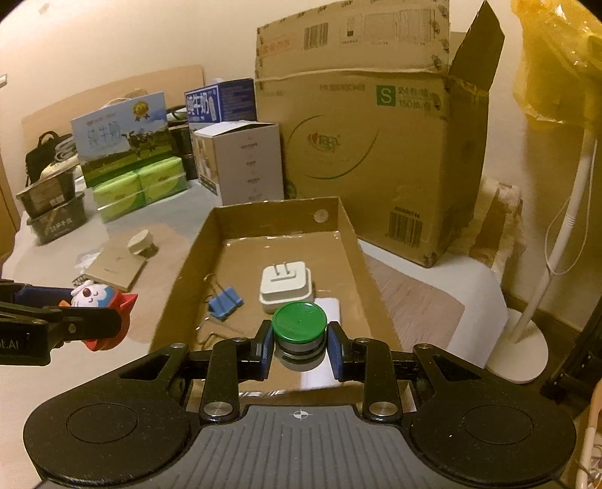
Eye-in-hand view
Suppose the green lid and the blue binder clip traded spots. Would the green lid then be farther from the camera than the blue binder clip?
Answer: yes
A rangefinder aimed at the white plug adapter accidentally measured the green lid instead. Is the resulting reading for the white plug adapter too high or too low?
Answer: too low
